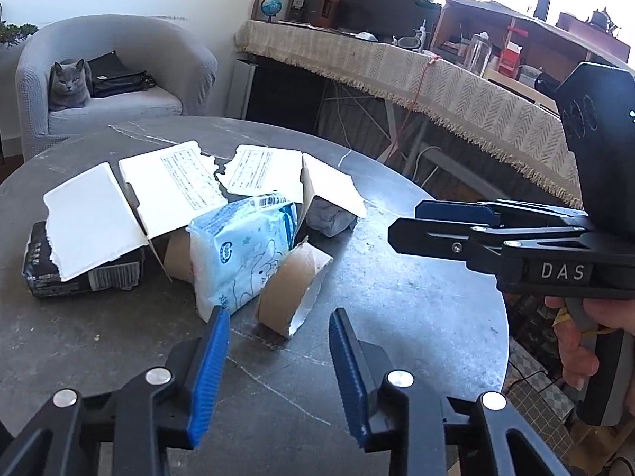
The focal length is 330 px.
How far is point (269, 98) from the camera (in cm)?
157.2
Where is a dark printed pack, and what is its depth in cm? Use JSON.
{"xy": [80, 277], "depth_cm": 14.9}
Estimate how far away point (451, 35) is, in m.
0.96
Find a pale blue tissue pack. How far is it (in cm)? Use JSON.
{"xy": [241, 247], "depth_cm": 15.9}
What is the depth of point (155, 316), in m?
0.16
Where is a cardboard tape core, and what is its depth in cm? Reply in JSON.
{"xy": [294, 287], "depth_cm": 14.9}
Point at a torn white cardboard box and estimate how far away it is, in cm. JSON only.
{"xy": [171, 193], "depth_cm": 17.8}
